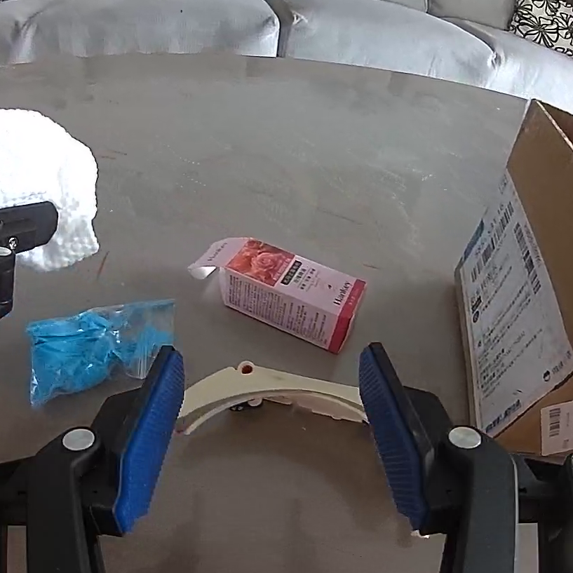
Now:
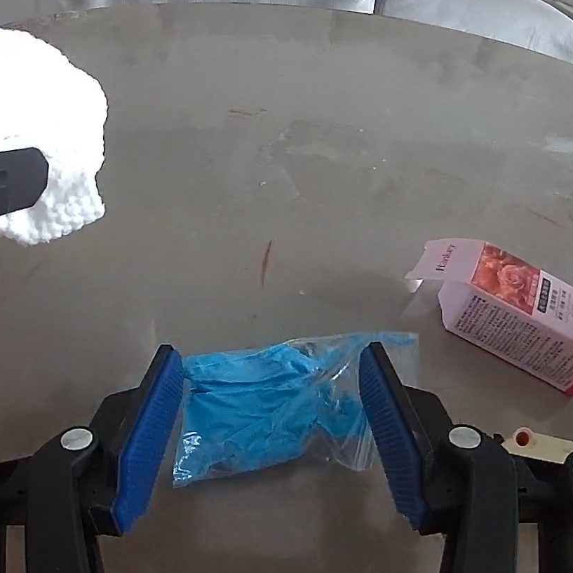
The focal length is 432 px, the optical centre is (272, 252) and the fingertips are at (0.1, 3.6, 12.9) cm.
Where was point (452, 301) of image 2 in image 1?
[223, 282]
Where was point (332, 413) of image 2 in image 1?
[121, 350]
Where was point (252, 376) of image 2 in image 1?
[71, 331]
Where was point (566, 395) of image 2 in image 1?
[331, 353]
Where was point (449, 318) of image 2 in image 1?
[225, 295]
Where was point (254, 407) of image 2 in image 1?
[75, 350]
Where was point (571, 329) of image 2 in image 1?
[311, 296]
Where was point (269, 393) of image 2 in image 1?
[83, 341]
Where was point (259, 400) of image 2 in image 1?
[78, 345]
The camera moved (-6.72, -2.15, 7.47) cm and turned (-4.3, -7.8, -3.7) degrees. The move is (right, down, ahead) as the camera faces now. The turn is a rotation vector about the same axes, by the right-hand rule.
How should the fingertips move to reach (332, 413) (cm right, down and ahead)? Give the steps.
Match in image 1: (121, 350)
Lens distortion: too large to triangulate
Depth ≈ 12.7 cm
Right of the camera ≈ 1.9 cm
Down from the camera ≈ 5.0 cm
From the fingertips = (right, down, depth) - fingertips = (1.9, 5.0, 12.7) - (0.1, 3.6, 12.9) = (1.8, 1.4, -0.2) cm
Would the fingertips close on that exact spot? maybe
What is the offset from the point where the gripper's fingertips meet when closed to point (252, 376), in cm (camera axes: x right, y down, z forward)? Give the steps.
Match in image 1: (71, 331)
Lens distortion: too large to triangulate
Depth ≈ 13.3 cm
Right of the camera ≈ -0.6 cm
Down from the camera ≈ 4.0 cm
From the fingertips = (right, down, depth) - fingertips = (-0.6, 4.0, 13.3) - (0.1, 3.6, 12.9) = (-0.7, 0.4, 0.4) cm
Would the fingertips close on that exact spot? yes
